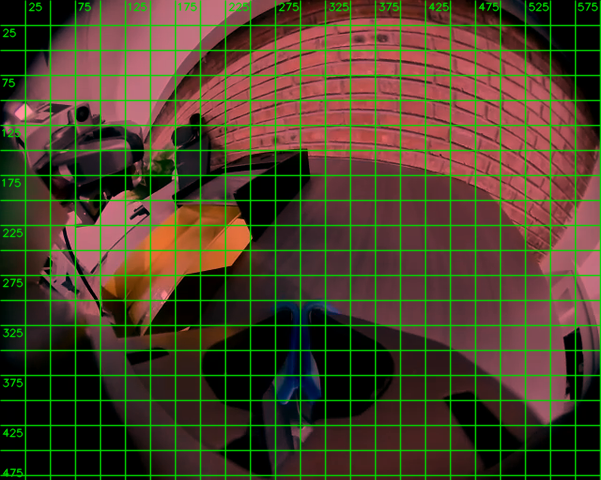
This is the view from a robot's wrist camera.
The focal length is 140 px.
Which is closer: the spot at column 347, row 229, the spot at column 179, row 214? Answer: spot at column 347, row 229
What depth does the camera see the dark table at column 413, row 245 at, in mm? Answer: 164
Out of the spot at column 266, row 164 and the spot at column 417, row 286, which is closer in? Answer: spot at column 417, row 286
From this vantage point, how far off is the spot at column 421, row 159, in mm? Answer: 351
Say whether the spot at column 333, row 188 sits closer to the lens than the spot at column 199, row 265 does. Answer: No
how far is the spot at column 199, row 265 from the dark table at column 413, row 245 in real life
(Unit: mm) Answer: 263
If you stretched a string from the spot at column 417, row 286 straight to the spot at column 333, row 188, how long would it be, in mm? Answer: 247
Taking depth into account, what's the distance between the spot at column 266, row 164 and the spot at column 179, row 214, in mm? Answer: 206
